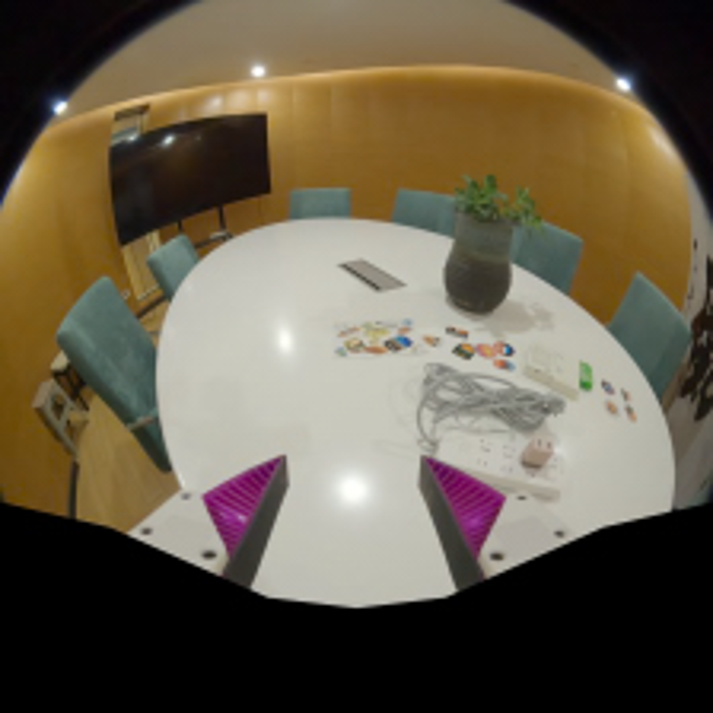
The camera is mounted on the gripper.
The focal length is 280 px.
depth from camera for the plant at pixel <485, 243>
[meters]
roughly 0.605 meters
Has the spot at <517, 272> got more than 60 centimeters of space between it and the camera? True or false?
true
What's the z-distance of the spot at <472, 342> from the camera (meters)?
roughly 0.643 meters
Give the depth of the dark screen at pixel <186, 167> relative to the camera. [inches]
roughly 62.6 inches
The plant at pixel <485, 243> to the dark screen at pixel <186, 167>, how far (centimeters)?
roughly 242.7 centimeters
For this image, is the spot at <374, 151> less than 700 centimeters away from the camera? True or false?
true
